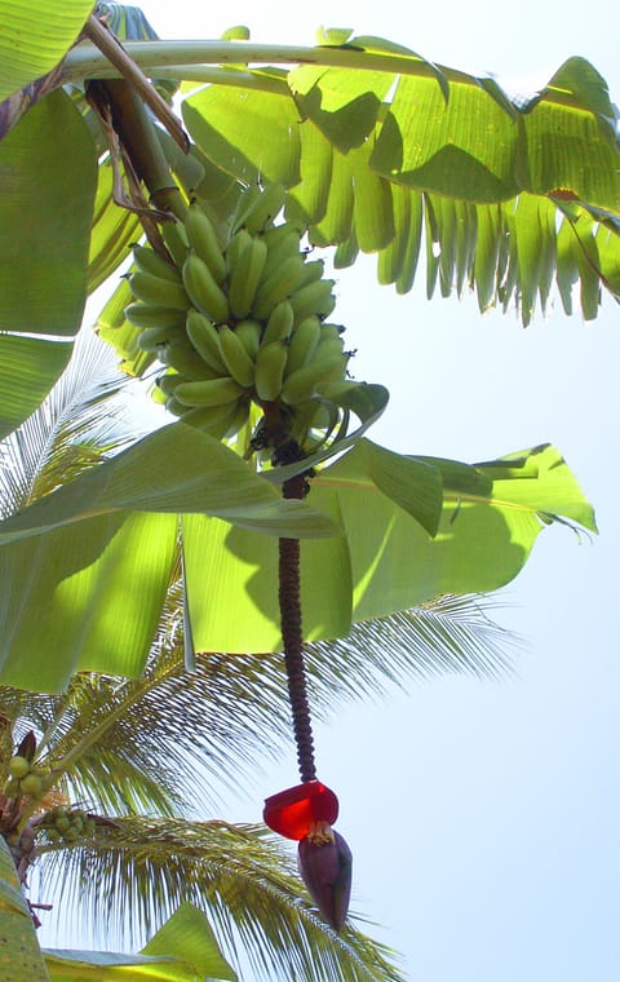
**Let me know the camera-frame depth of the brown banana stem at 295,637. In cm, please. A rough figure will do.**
Close to 227 cm.

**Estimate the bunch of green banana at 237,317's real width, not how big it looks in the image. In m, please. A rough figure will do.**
Looks like 0.35 m.

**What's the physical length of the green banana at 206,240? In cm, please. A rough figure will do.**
15 cm, roughly.

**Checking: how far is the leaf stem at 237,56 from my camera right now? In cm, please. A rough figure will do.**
Estimated at 289 cm.

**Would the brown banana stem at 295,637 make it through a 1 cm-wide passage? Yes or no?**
No.

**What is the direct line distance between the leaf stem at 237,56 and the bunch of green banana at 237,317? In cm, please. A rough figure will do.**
Just about 58 cm.

